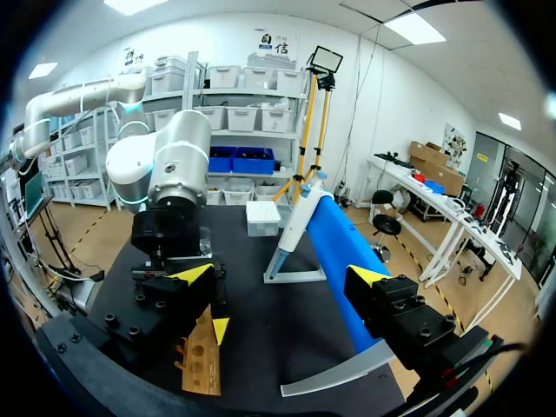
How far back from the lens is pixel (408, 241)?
The camera is 190.6 centimetres from pixel (408, 241).
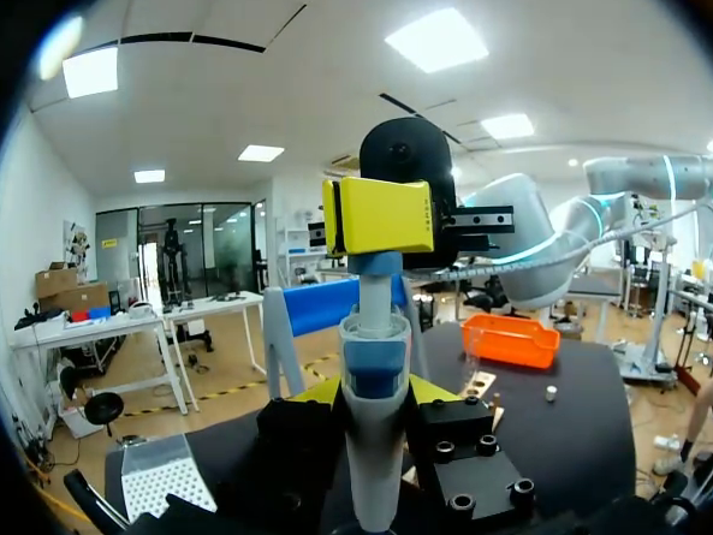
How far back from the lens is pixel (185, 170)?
The camera is 354.2 centimetres from pixel (185, 170).
